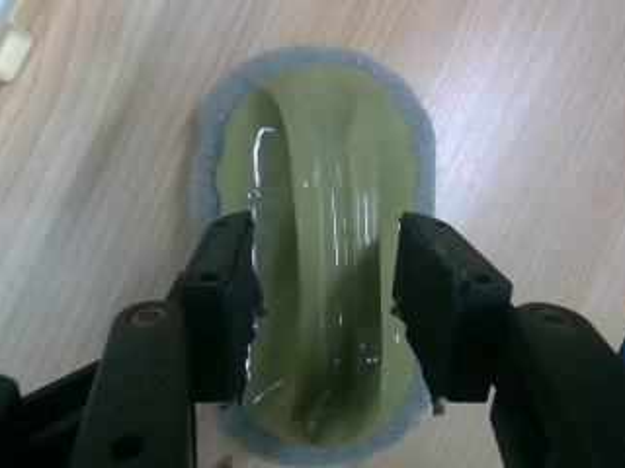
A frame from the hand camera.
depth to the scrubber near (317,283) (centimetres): 9.4
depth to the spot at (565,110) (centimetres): 16.6
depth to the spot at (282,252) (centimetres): 10.2
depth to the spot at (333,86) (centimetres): 9.9
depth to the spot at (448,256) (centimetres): 8.4
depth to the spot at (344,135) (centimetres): 9.6
